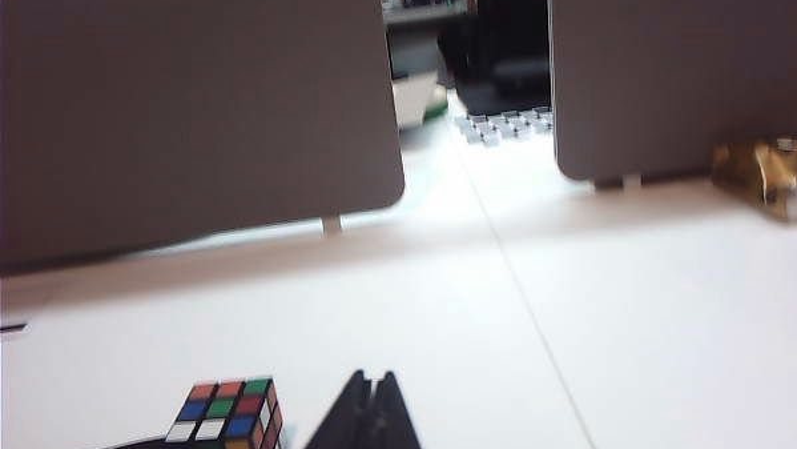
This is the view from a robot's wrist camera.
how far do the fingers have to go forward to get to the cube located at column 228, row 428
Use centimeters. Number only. 17.7
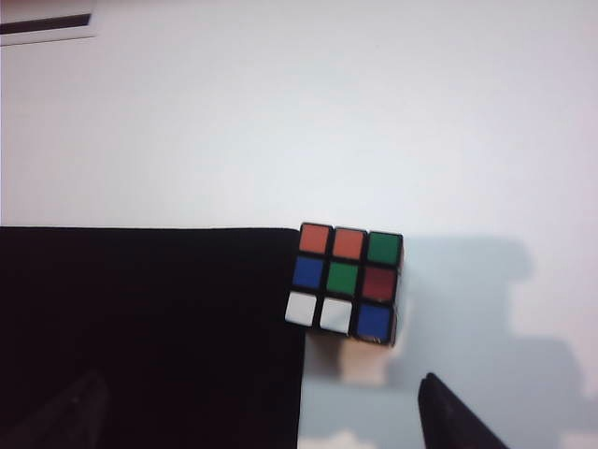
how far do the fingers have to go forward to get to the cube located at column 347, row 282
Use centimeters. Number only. 11.6
